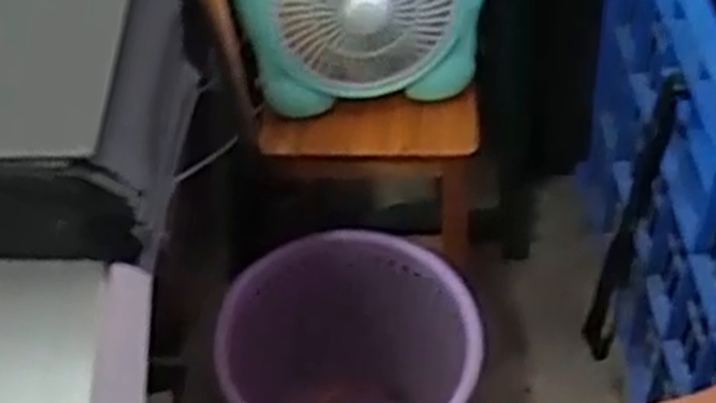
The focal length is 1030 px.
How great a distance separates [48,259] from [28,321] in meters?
0.036

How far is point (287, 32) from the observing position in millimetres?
1005

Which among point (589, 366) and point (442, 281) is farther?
point (589, 366)

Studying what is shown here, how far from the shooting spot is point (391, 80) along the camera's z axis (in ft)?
3.450

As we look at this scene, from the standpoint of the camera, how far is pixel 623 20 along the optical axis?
114.5 cm

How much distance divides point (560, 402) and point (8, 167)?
919mm

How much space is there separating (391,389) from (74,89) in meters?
0.780

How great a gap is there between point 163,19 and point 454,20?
0.472 meters

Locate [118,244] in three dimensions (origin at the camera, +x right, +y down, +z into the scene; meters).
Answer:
(-0.132, 0.024, 0.560)

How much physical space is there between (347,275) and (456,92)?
0.228 meters

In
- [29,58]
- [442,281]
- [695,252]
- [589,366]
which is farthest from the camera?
[589,366]

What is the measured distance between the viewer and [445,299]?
1121 mm

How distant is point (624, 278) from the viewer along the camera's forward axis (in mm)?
1169

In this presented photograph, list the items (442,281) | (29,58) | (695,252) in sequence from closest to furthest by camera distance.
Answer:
1. (29,58)
2. (695,252)
3. (442,281)

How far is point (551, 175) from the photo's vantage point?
1496 millimetres

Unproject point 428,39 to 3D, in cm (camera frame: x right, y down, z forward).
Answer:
(7.0, -16.2, 103.2)

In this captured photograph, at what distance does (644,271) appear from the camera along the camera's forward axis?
1142 millimetres

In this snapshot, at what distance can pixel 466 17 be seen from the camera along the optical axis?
3.377ft

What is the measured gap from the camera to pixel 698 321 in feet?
3.292

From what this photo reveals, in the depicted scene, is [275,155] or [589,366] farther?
[589,366]

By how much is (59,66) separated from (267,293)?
1.942ft

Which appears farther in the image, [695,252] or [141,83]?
[695,252]

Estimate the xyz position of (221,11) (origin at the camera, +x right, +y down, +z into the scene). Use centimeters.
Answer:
(-12.8, -17.7, 95.1)
